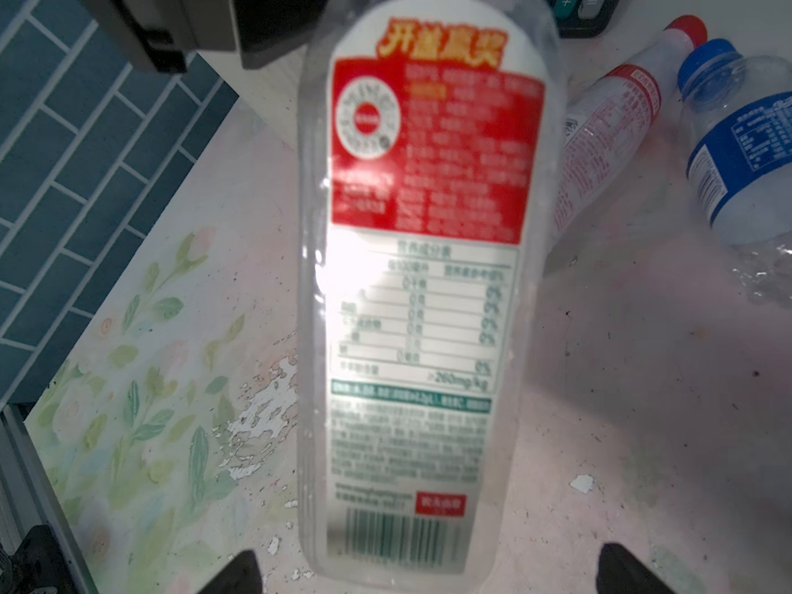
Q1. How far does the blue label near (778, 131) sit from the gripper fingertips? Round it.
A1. Something like 24 cm.

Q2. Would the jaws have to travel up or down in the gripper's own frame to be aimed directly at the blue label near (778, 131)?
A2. Go up.

